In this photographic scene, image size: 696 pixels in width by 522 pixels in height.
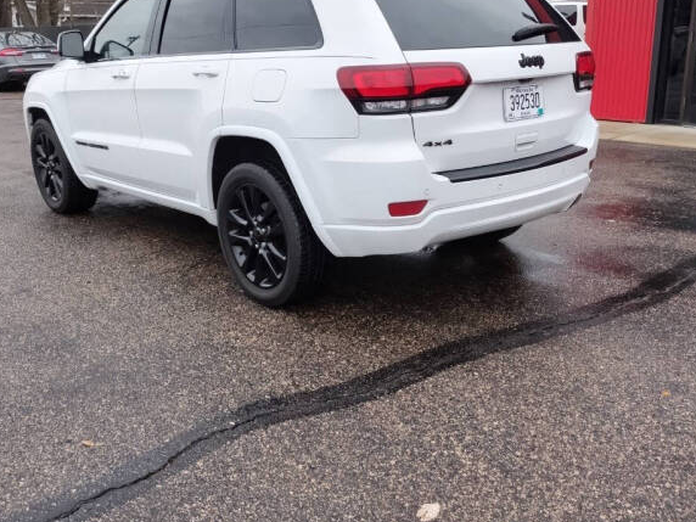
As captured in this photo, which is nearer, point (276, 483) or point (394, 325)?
point (276, 483)

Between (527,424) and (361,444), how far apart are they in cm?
67

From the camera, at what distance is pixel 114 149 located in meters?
5.25

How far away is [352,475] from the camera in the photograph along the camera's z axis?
8.90 ft

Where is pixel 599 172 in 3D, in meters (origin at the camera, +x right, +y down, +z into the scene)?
(2.64, -0.93, 7.96)

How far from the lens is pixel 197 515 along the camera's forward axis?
2.52 m

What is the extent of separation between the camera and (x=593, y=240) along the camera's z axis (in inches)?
214

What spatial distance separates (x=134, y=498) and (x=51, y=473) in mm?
371

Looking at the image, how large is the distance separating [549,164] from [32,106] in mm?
4502

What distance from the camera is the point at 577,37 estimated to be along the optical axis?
4307 millimetres

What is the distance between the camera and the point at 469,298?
14.2 feet

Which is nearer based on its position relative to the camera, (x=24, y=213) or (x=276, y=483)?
(x=276, y=483)

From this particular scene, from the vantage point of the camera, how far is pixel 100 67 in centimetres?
539

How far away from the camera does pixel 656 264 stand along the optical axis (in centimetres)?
488

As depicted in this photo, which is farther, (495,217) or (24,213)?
(24,213)

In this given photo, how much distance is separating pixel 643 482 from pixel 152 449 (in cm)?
178

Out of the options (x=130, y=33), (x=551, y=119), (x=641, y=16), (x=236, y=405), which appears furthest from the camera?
(x=641, y=16)

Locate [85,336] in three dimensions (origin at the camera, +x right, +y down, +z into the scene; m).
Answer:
(-1.36, 0.39, 3.99)

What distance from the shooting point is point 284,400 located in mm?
3241

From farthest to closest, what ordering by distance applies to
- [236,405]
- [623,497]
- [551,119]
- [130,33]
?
1. [130,33]
2. [551,119]
3. [236,405]
4. [623,497]

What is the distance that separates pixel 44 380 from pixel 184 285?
132 centimetres

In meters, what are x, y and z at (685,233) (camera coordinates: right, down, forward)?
(2.50, -0.21, 5.60)

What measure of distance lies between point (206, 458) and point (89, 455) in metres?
0.44
